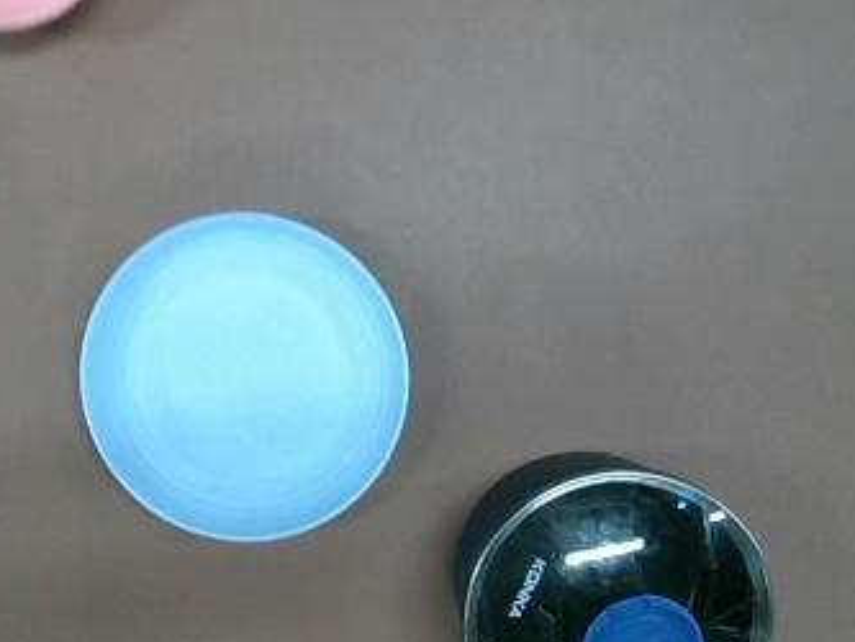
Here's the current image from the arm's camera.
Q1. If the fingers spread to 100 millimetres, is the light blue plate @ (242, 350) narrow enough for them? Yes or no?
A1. no

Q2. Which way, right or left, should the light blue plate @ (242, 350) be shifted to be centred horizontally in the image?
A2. right

